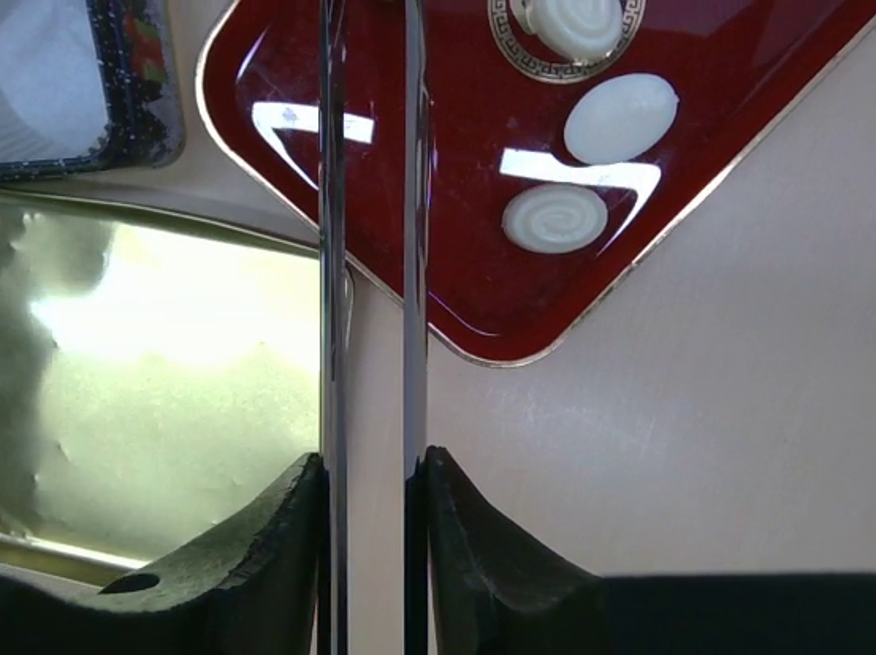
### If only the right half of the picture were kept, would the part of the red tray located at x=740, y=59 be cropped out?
no

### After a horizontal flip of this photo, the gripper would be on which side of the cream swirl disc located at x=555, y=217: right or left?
right

